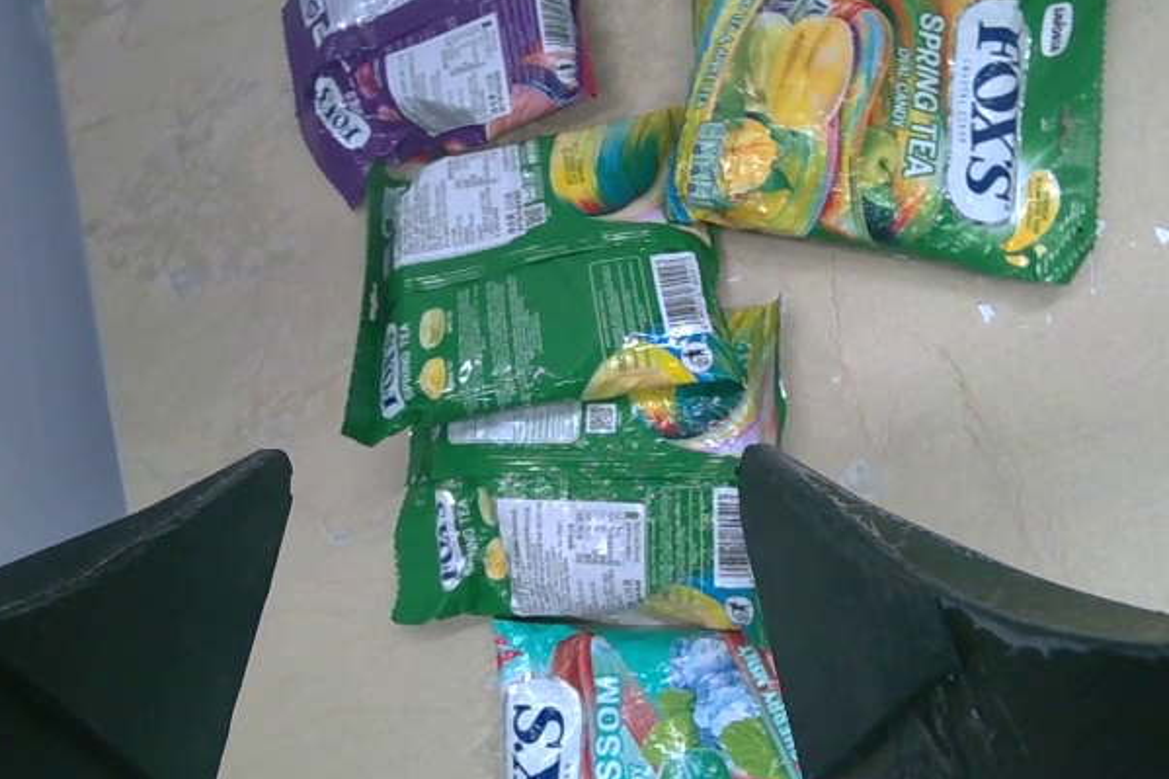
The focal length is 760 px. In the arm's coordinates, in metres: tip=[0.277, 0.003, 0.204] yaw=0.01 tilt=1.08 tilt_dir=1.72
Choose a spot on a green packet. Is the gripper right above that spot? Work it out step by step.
Green packet: at (902, 114)
Going straight down, the gripper lands at: (632, 488)
Gap right in the image ≈ 0.110 m
Gap up in the image ≈ 0.142 m
Image right, in the arm's axes = (cos(yaw), sin(yaw)) = (cos(0.01), sin(0.01)) = (1.000, 0.010)
Image up, in the arm's axes = (-sin(yaw), cos(yaw)) = (-0.010, 1.000)
Move = gap right * image right + gap up * image up = 0.110 * (1.000, 0.010) + 0.142 * (-0.010, 1.000) = (0.109, 0.143) m
New position = tip + move = (0.277, 0.003) + (0.109, 0.143) = (0.386, 0.146) m
Distance to move = sqrt(0.109^2 + 0.143^2) = 0.180 m
Lined up (within 0.02 m)? 0.180 >= 0.02, so no
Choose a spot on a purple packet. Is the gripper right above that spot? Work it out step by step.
Purple packet: at (434, 40)
Going straight down, the gripper lands at: (632, 488)
Gap right in the image ≈ -0.088 m
Gap up in the image ≈ 0.208 m
Image right, in the arm's axes = (cos(yaw), sin(yaw)) = (cos(0.01), sin(0.01)) = (1.000, 0.010)
Image up, in the arm's axes = (-sin(yaw), cos(yaw)) = (-0.010, 1.000)
Move = gap right * image right + gap up * image up = -0.088 * (1.000, 0.010) + 0.208 * (-0.010, 1.000) = (-0.090, 0.207) m
New position = tip + move = (0.277, 0.003) + (-0.090, 0.207) = (0.187, 0.210) m
Distance to move = sqrt((-0.090)^2 + 0.207^2) = 0.226 m
Lined up (within 0.02 m)? 0.226 >= 0.02, so no
